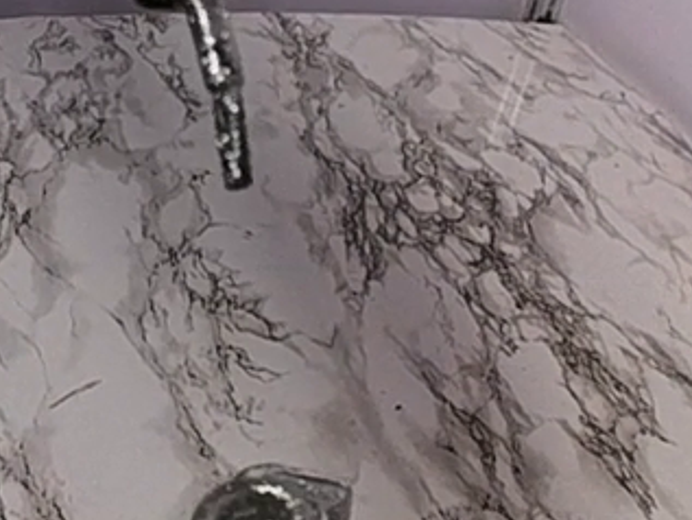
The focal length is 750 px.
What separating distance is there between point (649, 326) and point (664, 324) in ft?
0.044

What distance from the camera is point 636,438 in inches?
15.46

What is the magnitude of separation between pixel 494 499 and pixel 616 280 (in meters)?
0.210

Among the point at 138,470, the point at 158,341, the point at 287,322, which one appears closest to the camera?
the point at 138,470

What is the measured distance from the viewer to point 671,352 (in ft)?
1.481

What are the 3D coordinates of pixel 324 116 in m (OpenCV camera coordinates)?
(-0.016, -0.108, 0.567)

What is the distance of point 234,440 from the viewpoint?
340 mm

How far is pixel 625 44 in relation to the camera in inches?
31.03

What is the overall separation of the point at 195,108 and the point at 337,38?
0.193 m

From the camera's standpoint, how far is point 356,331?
0.410m

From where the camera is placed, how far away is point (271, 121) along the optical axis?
0.546 meters

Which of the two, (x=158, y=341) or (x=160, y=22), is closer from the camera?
(x=158, y=341)

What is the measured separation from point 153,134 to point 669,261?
0.382m

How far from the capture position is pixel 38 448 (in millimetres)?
310

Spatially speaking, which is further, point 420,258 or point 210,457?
point 420,258

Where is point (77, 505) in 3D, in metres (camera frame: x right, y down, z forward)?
(-0.112, 0.106, 0.295)

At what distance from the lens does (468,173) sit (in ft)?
1.801

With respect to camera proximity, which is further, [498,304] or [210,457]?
[498,304]

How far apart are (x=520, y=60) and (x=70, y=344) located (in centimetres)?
54.1

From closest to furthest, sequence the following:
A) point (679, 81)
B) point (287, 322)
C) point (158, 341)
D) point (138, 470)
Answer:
point (138, 470), point (158, 341), point (287, 322), point (679, 81)

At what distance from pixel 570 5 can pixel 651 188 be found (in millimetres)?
364

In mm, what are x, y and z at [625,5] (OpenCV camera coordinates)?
(320, -279, 779)

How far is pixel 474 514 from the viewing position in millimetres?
337
